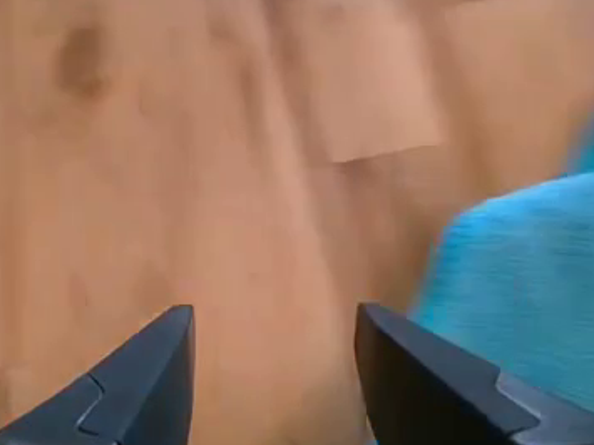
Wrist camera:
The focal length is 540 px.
The distance from the camera to the spot at (176, 169) is 164 mm.
The distance between the camera and the spot at (134, 226) comes out to 156 mm.
Relative to the camera, the spot at (153, 146) sits at a depth of 167 mm.
Checking the spot at (133, 363) against the spot at (79, 235), the one with less depth is the spot at (133, 363).
The distance between the lens and the spot at (238, 276) is 151 mm.
The range from the camera to the spot at (579, 138) is 171 mm.
